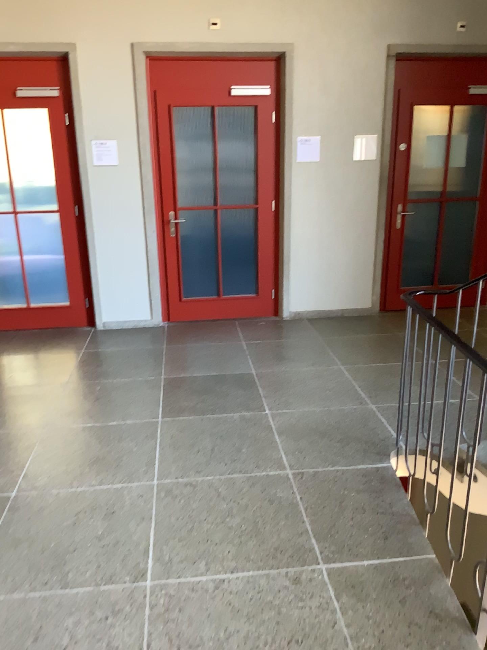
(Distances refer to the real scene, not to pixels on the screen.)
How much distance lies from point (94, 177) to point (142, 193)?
436mm

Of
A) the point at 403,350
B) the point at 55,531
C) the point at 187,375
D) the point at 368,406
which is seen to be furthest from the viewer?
the point at 187,375

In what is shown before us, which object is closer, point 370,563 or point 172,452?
point 370,563

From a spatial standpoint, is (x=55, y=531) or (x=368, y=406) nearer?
(x=55, y=531)

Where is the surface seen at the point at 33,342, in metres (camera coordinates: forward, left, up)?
(4.77, 1.85, -0.22)

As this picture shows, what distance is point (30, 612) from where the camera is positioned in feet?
6.41

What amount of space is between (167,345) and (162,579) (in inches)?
107

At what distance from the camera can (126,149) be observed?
4.76 meters

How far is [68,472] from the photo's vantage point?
2.82 meters

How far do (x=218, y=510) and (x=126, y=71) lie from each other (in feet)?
12.3

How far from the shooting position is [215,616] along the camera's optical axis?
1.92 meters

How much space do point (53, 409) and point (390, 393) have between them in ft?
7.39

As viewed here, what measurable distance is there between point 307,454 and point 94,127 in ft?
11.1

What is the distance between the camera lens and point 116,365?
4.23 m

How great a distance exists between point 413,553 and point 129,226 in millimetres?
3632

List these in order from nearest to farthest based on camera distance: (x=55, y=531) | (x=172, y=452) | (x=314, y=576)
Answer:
1. (x=314, y=576)
2. (x=55, y=531)
3. (x=172, y=452)

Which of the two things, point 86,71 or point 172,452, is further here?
point 86,71

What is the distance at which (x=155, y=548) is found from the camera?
7.43 ft

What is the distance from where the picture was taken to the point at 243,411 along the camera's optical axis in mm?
3465

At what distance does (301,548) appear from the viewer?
226 centimetres

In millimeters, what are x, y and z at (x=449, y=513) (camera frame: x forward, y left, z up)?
(2072, -795, -750)

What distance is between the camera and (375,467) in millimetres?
2838

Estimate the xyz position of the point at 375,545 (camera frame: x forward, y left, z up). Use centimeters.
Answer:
(227, -56, -96)
